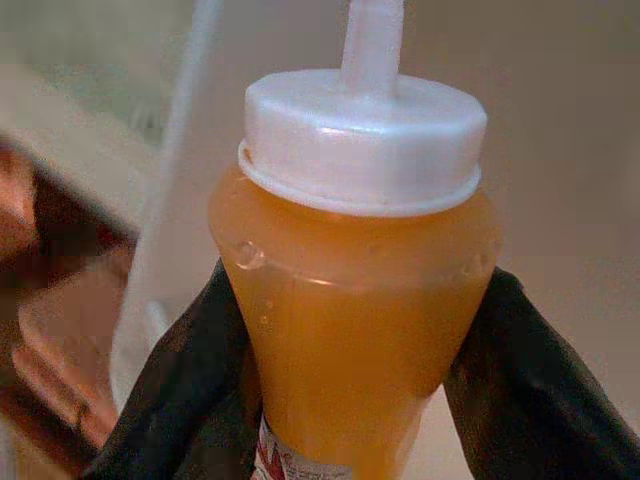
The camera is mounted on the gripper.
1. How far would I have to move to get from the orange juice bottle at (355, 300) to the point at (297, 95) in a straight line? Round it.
3 centimetres
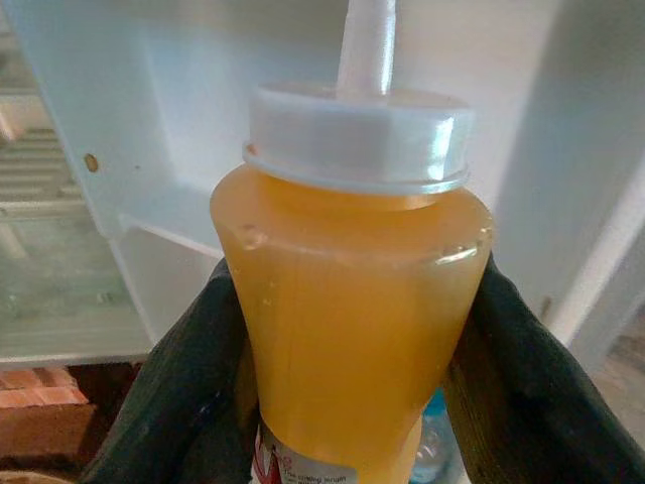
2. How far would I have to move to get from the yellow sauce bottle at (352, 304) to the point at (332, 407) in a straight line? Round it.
2 centimetres
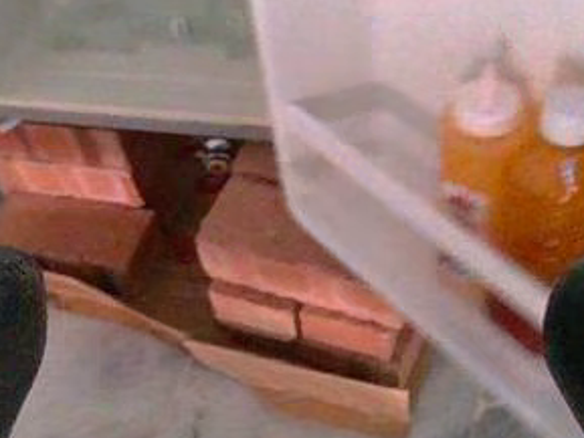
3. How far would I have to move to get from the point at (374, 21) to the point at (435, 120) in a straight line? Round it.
8 centimetres
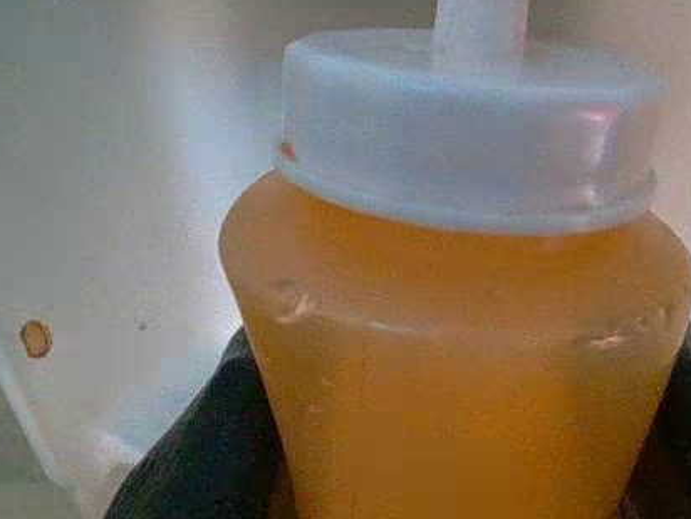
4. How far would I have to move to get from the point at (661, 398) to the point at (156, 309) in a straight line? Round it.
21 centimetres
